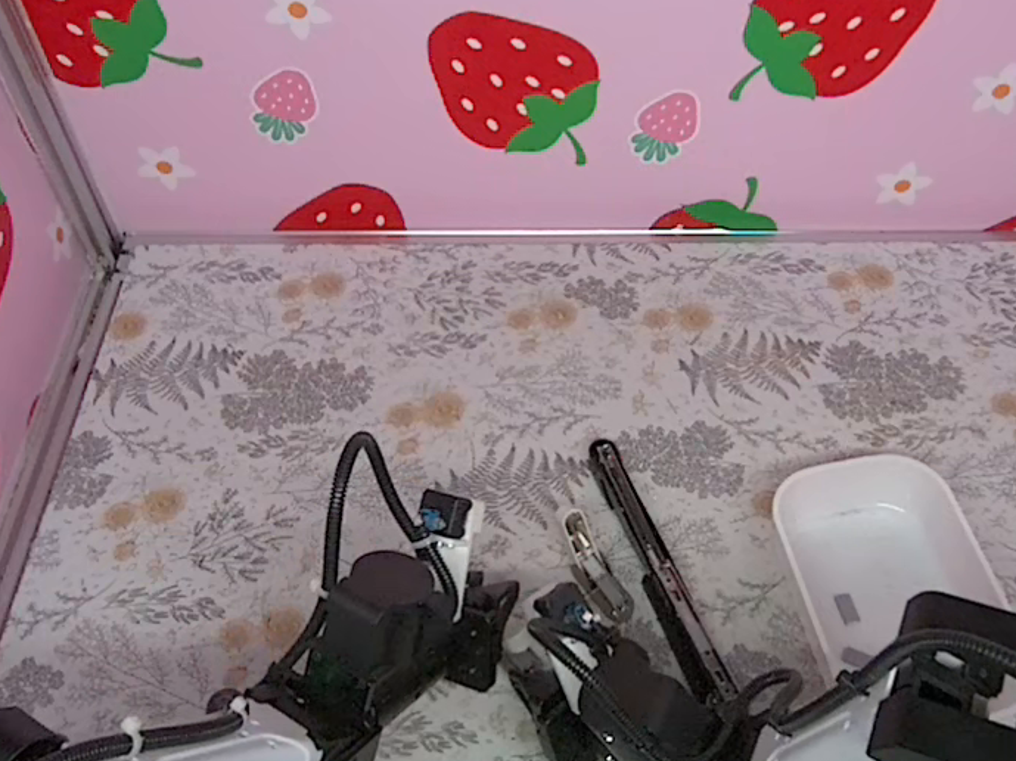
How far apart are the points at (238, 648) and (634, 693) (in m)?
0.39
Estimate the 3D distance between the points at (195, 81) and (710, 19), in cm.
53.0
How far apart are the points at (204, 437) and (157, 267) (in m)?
0.25
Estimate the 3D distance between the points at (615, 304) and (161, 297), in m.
0.50
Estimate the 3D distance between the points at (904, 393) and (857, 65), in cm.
34.0
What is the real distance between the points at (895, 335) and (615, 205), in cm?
34.3
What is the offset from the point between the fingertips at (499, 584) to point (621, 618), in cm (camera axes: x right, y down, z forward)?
10.5, 3.9, 4.2
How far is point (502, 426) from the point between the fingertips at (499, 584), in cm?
21.1
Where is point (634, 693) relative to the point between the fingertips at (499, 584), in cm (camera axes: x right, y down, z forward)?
10.1, 2.7, -19.7
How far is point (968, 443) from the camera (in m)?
1.07
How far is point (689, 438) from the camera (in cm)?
106.6
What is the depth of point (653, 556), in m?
0.96
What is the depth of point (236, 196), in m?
1.23
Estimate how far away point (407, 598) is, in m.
0.70
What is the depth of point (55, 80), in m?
1.10
